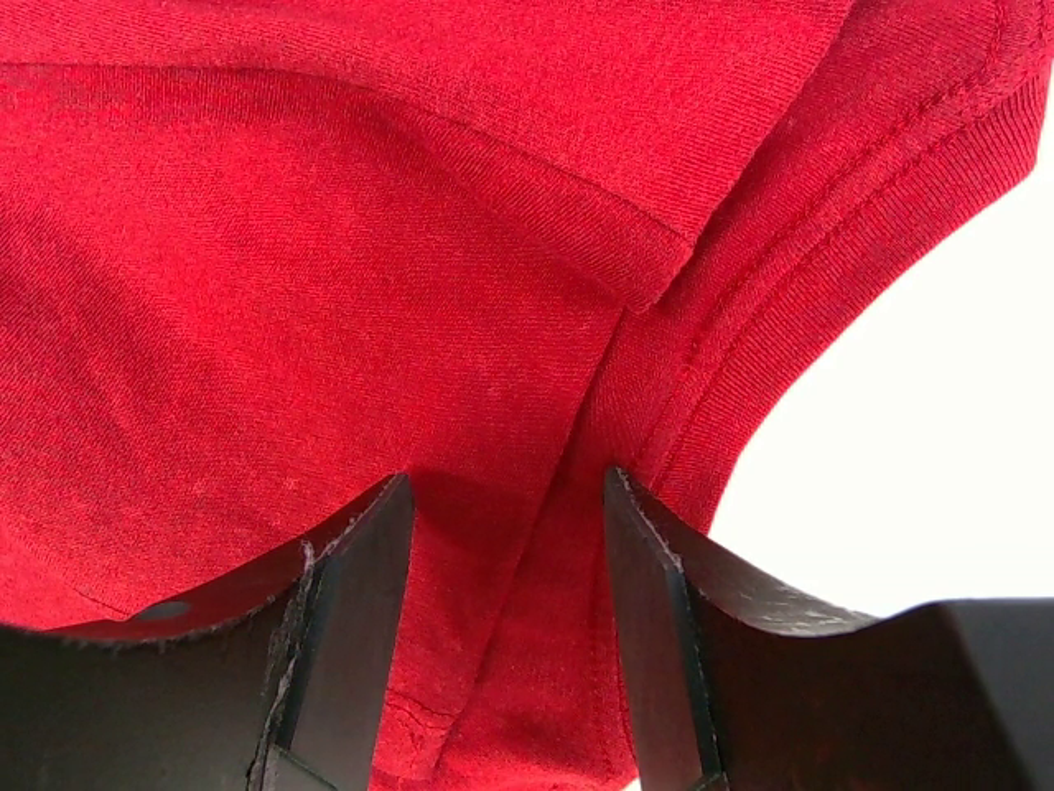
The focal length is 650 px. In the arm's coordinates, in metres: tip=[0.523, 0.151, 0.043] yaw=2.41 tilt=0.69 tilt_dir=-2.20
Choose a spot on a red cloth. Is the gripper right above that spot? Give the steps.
Red cloth: at (491, 248)
Spot straight below the gripper: (508, 482)
Gap right in the picture ≈ -0.001 m
Gap up in the picture ≈ 0.052 m
Picture right, in the arm's axes = (cos(yaw), sin(yaw)) = (cos(2.41), sin(2.41)) = (-0.744, 0.668)
Picture up, in the arm's axes = (-sin(yaw), cos(yaw)) = (-0.668, -0.744)
Move = gap right × picture right + gap up × picture up = -0.001 × (-0.744, 0.668) + 0.052 × (-0.668, -0.744) = (-0.034, -0.039) m
Target = tip + move = (0.523, 0.151) + (-0.034, -0.039) = (0.489, 0.112) m
Length of the move = √((-0.034)² + (-0.039)²) = 0.052 m
Lined up (within 0.02 m)? 0.052 ≥ 0.02, so no
